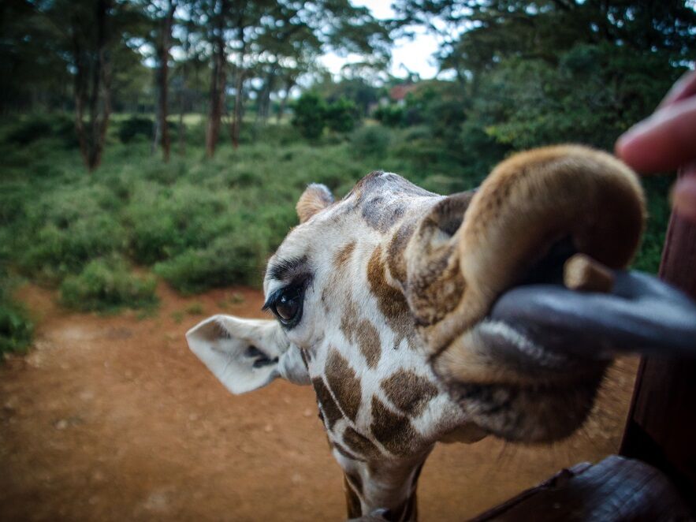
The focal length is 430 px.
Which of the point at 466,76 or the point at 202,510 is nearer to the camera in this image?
the point at 202,510

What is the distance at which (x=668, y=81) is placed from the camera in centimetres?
780

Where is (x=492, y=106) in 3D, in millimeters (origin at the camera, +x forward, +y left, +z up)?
(12474, -4211, 4504)

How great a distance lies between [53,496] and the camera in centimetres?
366

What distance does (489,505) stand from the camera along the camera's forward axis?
3.80 meters

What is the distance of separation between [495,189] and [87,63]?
72.3 ft

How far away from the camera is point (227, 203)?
11015 mm

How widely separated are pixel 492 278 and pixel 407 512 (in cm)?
190

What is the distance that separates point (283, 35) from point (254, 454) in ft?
71.7

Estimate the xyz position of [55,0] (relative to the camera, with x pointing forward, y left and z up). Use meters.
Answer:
(15.17, 10.51, 9.36)

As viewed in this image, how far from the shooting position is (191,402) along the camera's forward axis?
497 cm

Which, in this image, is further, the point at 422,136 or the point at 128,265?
the point at 422,136

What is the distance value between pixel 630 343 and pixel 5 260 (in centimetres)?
878

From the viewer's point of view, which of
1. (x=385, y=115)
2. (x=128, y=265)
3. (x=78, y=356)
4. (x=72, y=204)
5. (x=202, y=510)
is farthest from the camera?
(x=385, y=115)

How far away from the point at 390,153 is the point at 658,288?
1909 centimetres

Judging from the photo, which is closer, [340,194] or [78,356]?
[78,356]

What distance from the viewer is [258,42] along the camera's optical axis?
21375 millimetres

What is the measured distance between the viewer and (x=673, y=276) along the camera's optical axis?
38.2 inches

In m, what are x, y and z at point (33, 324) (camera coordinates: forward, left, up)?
(5.89, 4.39, -0.89)

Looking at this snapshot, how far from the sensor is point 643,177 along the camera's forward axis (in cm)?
876

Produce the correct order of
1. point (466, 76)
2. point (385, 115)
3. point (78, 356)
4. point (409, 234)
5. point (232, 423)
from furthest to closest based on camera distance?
point (385, 115) → point (466, 76) → point (78, 356) → point (232, 423) → point (409, 234)

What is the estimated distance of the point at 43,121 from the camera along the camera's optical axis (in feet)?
85.9

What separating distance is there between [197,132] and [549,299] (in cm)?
3142
